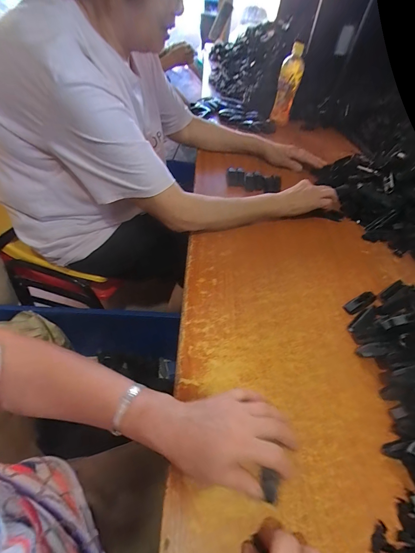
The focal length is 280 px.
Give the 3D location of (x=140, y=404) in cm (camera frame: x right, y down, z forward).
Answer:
(-7.3, 14.0, 30.3)

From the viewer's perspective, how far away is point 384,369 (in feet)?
1.419

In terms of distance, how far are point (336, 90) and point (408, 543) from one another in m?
1.294

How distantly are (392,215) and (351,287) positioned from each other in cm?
22.6

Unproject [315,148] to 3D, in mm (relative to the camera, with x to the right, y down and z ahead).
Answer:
(373, -439, 959)

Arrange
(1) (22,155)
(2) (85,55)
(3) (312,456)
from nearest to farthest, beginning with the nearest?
(3) (312,456) < (2) (85,55) < (1) (22,155)

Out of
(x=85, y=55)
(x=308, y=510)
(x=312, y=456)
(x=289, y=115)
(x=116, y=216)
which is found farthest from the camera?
(x=289, y=115)

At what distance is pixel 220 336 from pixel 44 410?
0.247 meters

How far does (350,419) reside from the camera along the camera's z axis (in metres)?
0.378

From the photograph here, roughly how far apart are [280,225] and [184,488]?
502 mm

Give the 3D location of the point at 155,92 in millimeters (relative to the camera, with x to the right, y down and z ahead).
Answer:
(-127, -456, 688)

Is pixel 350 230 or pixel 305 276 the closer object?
pixel 305 276

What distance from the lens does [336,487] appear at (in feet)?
1.078

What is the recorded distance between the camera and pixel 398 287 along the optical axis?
20.64 inches

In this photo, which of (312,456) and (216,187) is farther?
(216,187)

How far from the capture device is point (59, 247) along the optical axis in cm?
64.1

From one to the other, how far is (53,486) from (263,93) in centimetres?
122.7

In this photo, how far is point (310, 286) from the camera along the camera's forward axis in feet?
1.713

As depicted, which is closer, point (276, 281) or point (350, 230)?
point (276, 281)

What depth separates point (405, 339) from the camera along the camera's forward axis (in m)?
0.417

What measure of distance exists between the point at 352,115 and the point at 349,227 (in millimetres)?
672

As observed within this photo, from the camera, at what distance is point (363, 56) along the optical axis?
1002mm

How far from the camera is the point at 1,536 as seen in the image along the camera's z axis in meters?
0.216
